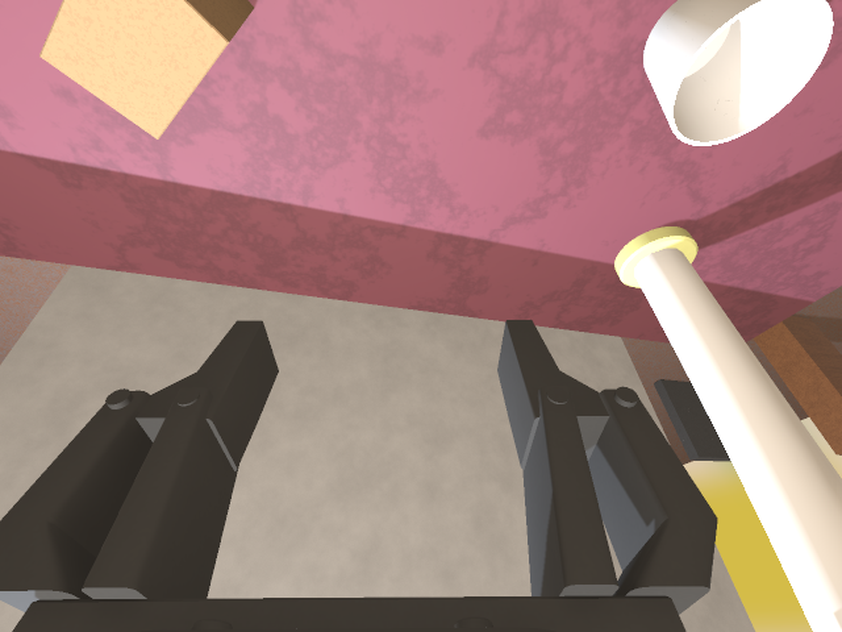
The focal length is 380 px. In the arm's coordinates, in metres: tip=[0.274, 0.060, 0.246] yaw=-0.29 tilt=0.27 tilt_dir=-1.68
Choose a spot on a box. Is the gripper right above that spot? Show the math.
Box: at (142, 50)
Where the gripper would land: (386, 36)
Gap right in the picture ≈ -0.144 m
Gap up in the picture ≈ 0.015 m (measured parallel to the ground, though from here the point appears below the landing spot)
Picture right, in the arm's axes = (cos(yaw), sin(yaw)) = (cos(-0.29), sin(-0.29)) = (0.958, -0.286)
Picture up, in the arm's axes = (-sin(yaw), cos(yaw)) = (0.286, 0.958)
Move = gap right · picture right + gap up · picture up = -0.144 · (0.958, -0.286) + 0.015 · (0.286, 0.958) = (-0.134, 0.056) m
New position = tip + move = (0.274, 0.060) + (-0.134, 0.056) = (0.140, 0.116) m
Length of the move = √((-0.134)² + 0.056²) = 0.145 m
Lined up (within 0.02 m)? 0.145 ≥ 0.02, so no
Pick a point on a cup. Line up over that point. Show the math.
Cup: at (733, 62)
Where the gripper would land: (386, 36)
Gap right in the picture ≈ 0.266 m
Gap up in the picture ≈ -0.014 m
Picture right, in the arm's axes = (cos(yaw), sin(yaw)) = (cos(-0.29), sin(-0.29)) = (0.958, -0.286)
Picture up, in the arm's axes = (-sin(yaw), cos(yaw)) = (0.286, 0.958)
Move = gap right · picture right + gap up · picture up = 0.266 · (0.958, -0.286) + (-0.014) · (0.286, 0.958) = (0.251, -0.089) m
New position = tip + move = (0.274, 0.060) + (0.251, -0.089) = (0.525, -0.029) m
Length of the move = √(0.251² + (-0.089)²) = 0.266 m
Lined up before moving (within 0.02 m)? 0.266 ≥ 0.02, so no
